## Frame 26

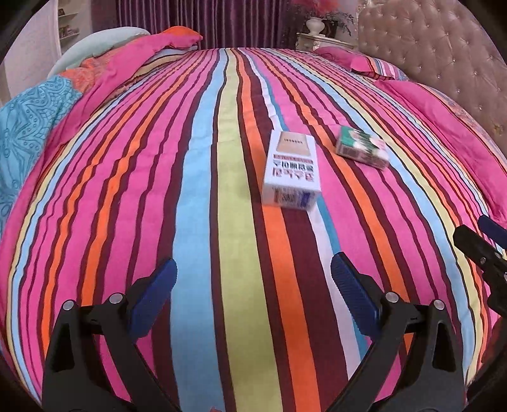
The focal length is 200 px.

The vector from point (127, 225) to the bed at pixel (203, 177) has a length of 90mm.
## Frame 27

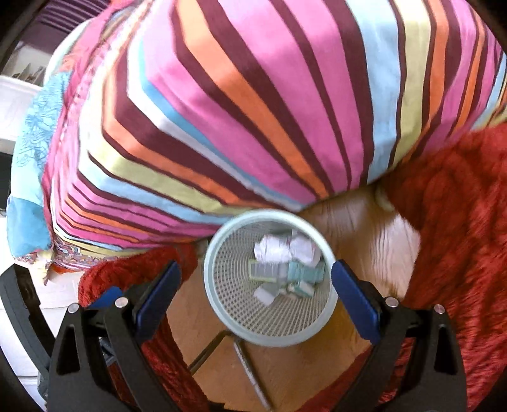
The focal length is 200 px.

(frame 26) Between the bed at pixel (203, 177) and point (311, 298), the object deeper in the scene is the bed at pixel (203, 177).
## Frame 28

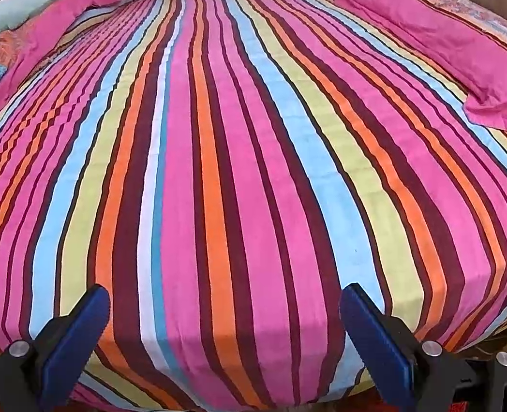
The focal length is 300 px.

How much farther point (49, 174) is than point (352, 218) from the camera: 66mm.
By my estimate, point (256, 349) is 200mm from the camera.
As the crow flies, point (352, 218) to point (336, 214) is 15mm.
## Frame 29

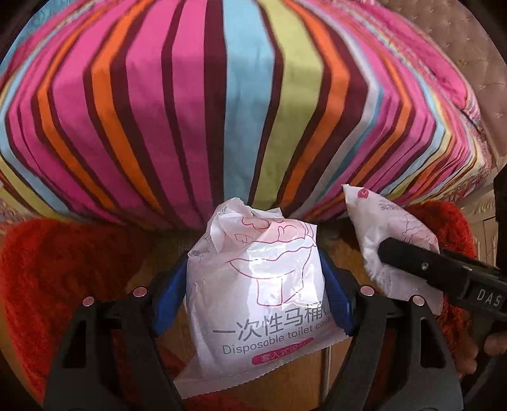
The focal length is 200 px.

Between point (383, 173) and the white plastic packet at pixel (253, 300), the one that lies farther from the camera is point (383, 173).
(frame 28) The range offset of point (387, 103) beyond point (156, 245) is 117mm.
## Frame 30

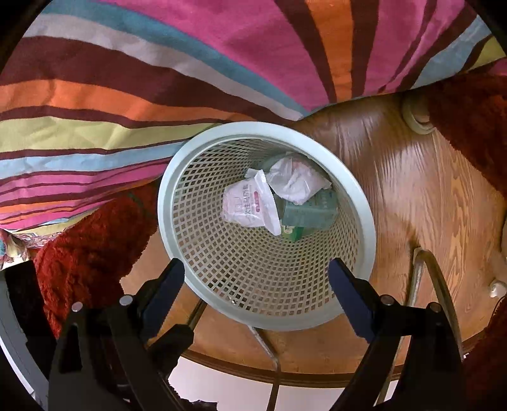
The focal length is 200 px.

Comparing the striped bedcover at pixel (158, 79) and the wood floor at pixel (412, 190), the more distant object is the wood floor.
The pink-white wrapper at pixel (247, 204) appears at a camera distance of 279mm.
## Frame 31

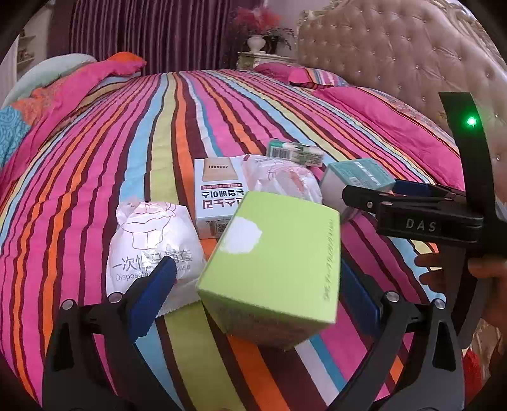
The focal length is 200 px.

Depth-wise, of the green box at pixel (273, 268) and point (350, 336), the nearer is the green box at pixel (273, 268).
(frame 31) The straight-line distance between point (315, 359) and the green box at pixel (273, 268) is 98mm.
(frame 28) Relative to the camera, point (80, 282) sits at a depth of 216mm.
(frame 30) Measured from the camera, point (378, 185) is 324mm away.
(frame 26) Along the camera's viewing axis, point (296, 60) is 667mm out.
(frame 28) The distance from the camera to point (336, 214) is 242mm.
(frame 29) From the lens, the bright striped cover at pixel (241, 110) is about 126mm away.
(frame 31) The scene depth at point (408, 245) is 178mm.
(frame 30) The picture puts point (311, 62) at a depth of 81mm.
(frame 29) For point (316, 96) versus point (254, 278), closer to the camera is point (254, 278).
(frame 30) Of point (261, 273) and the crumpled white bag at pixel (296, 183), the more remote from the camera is point (261, 273).
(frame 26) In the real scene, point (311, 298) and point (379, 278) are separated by 65mm, point to point.
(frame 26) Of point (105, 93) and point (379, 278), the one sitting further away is point (105, 93).
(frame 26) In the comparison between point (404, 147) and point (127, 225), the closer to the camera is point (127, 225).
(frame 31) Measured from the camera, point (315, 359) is 98mm away.
